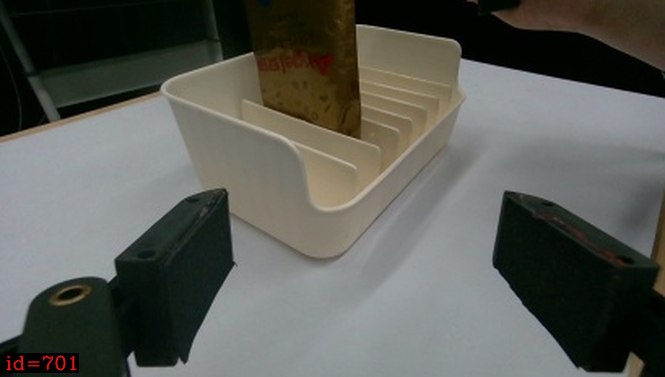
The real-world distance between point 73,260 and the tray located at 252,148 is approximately 148 millimetres.
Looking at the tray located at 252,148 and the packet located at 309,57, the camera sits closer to the tray.
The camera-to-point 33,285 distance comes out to 211 millimetres.
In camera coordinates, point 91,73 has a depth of 1431 millimetres.
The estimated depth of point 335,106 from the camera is 245 millimetres.
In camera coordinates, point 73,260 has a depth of 227 millimetres.
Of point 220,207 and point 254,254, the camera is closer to point 220,207.
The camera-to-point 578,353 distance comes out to 71 millimetres.
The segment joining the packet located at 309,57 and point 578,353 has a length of 217 millimetres.
